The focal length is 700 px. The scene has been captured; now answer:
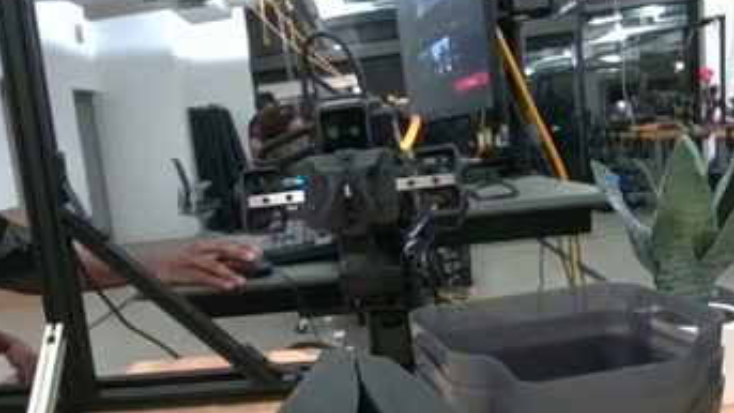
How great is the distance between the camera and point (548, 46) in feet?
17.53

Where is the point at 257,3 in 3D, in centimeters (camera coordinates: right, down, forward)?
(-81.7, -148.9, 516.4)

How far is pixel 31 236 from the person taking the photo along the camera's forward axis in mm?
729

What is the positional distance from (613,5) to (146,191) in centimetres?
375.8

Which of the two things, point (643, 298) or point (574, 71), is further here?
point (574, 71)

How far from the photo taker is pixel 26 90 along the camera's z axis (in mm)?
722

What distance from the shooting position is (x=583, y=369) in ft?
2.05

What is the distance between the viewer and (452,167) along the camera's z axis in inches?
23.54

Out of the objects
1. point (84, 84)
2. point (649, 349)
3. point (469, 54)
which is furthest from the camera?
point (84, 84)

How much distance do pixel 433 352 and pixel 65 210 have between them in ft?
1.49

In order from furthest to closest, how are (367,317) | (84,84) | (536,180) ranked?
(84,84), (536,180), (367,317)

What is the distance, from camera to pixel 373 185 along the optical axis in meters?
0.57

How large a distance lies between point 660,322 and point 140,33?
5.16 meters

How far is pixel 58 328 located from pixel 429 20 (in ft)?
2.85

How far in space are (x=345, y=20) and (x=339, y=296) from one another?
4.15 metres

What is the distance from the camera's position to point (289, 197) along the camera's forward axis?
0.62 metres

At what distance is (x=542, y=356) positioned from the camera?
0.62 meters

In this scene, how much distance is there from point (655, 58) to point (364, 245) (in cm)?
529.9

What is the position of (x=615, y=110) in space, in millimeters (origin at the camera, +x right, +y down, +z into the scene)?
(1810, -696, 5378)

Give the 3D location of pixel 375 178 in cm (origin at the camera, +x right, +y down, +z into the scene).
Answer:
(0.5, -2.2, 56.8)

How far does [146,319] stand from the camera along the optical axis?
3.032 ft

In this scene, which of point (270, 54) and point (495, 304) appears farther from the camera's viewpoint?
point (270, 54)

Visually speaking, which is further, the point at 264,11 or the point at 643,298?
the point at 264,11
